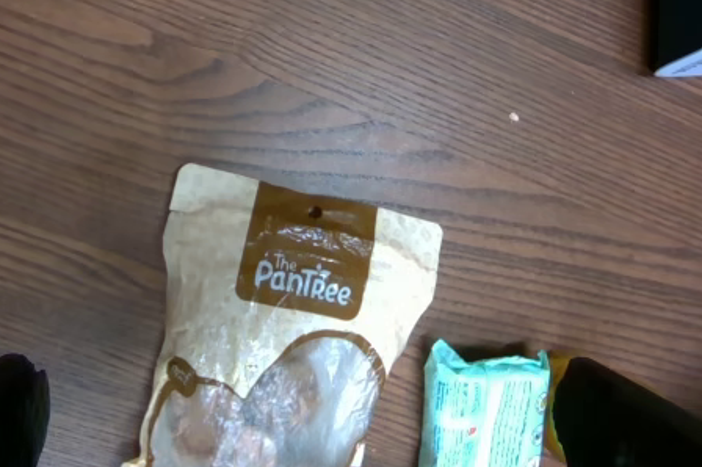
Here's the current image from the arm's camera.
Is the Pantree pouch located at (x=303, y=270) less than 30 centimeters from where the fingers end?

yes

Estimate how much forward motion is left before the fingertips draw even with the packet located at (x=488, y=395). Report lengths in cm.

14.2 centimeters

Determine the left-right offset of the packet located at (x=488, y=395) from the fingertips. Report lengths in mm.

right 116 millimeters

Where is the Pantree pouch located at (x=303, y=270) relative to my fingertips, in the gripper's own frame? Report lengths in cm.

right 1.0 centimeters; down 7.7 centimeters; forward 15.7 centimeters

